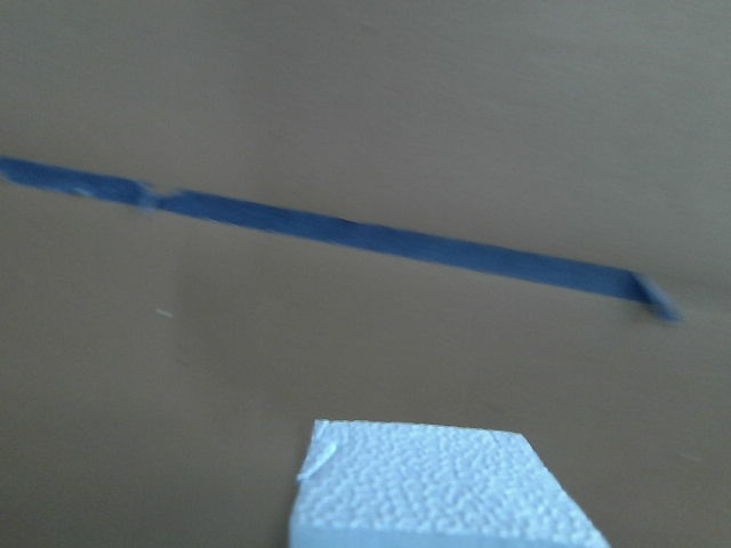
Operator: what depth is pixel (57, 93) at
Reply in plain English.
Robot: Pixel (57, 93) is at a depth of 208 millimeters.
Operator: is pixel (311, 252) further away than 100 millimeters from cam
Robot: yes
Operator: How far off is pixel (655, 38) from whoever took this picture? Reply in plain English.
Robot: The distance between the lens and pixel (655, 38) is 182 millimeters.
Operator: How far off is pixel (311, 252) from pixel (665, 296)? Reply in plain English.
Robot: A straight line from pixel (665, 296) to pixel (311, 252) would be 124 millimeters long.
Operator: Let me check the distance from pixel (57, 93) to pixel (117, 259). Reply in plain English.
Robot: From pixel (57, 93) to pixel (117, 259) it is 71 millimeters.
Operator: closest to cam between pixel (61, 195) and pixel (665, 296)? Reply in plain English.
Robot: Of the two, pixel (61, 195) and pixel (665, 296), the one nearest the camera is pixel (665, 296).
Operator: How far away from the viewer does pixel (117, 259) sit? Reply in plain English.
Robot: The distance from the camera to pixel (117, 259) is 202 millimeters.
Operator: In the actual world, pixel (26, 401) is how far from pixel (655, 38)? Reply in plain English.
Robot: The actual distance between pixel (26, 401) and pixel (655, 38) is close to 267 millimeters.
